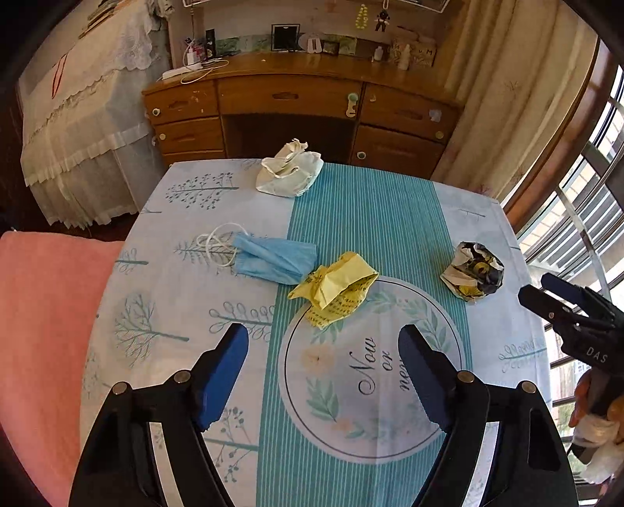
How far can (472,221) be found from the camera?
13.50 inches

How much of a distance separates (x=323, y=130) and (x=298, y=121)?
95mm

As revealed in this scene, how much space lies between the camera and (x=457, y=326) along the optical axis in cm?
24.7

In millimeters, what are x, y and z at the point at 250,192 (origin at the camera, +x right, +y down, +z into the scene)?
(-105, -109, 325)

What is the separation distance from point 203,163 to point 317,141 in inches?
21.23

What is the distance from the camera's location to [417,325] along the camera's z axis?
0.804 feet

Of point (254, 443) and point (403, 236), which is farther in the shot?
point (403, 236)

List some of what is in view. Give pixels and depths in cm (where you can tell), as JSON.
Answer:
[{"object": "pink cushion", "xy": [43, 312]}, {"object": "crumpled white paper bag", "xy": [291, 174], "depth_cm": 27.5}, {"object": "worktop", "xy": [390, 218], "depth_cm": 32.0}, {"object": "blue face mask", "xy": [273, 259], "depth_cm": 22.9}, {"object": "wooden desk", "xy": [296, 105], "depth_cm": 66.3}, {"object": "crumpled yellow wrapper", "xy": [335, 288], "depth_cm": 22.2}]

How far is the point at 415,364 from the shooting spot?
0.09 metres

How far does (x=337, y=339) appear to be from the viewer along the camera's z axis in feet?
0.76

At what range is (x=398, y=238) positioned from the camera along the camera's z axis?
1.001ft

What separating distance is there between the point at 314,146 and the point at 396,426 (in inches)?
33.99

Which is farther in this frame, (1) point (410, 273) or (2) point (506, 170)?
(2) point (506, 170)

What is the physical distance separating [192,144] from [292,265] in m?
0.91

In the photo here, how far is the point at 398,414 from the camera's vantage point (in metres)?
0.20

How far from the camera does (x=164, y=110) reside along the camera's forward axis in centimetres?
62.4

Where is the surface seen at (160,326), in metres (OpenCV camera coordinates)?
(-0.180, 0.065, 0.216)

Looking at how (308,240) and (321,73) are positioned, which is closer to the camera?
(308,240)
